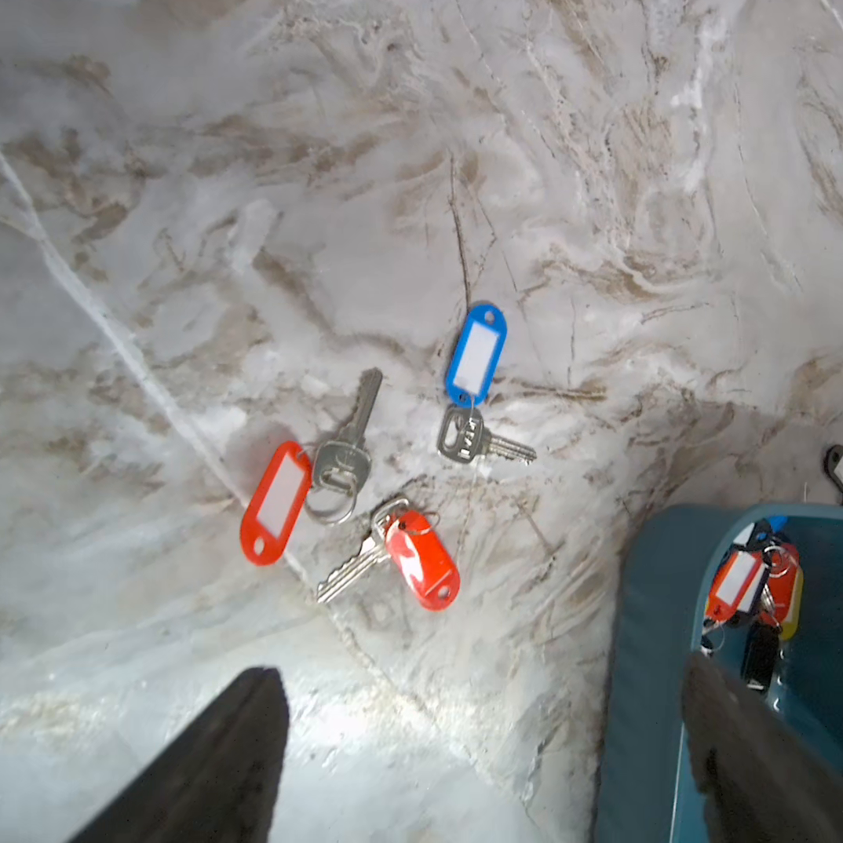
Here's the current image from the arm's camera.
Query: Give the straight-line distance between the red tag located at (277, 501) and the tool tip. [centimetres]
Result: approx 12.9 cm
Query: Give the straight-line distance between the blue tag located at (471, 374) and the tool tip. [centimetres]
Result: approx 16.1 cm
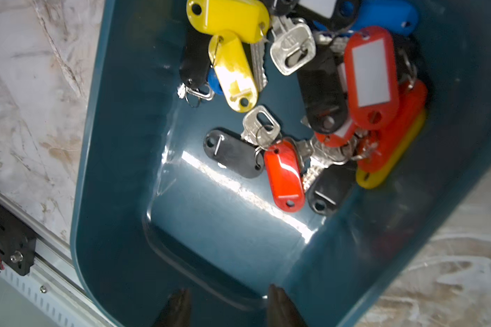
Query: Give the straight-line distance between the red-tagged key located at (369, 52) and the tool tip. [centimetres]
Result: approx 12.7 cm
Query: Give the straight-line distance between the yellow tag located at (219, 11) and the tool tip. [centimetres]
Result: approx 13.9 cm
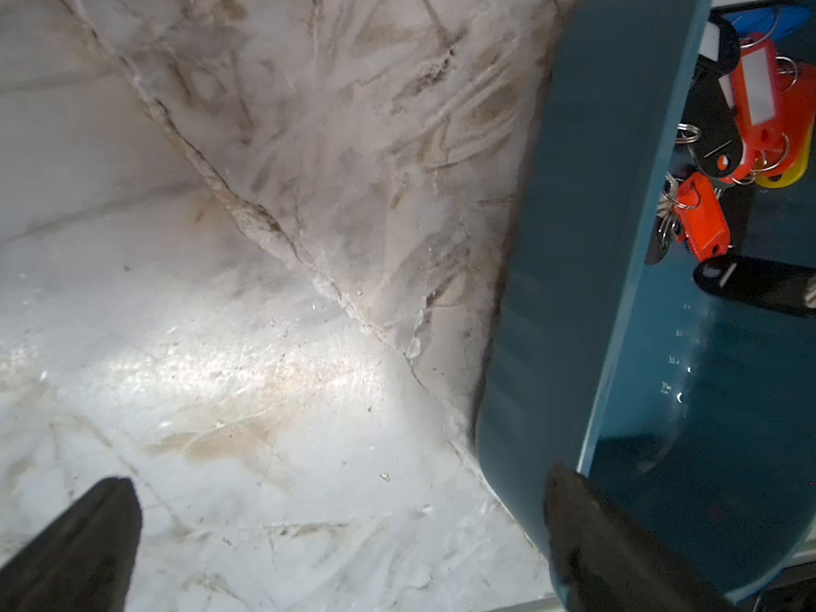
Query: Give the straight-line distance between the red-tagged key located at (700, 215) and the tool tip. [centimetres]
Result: approx 21.0 cm
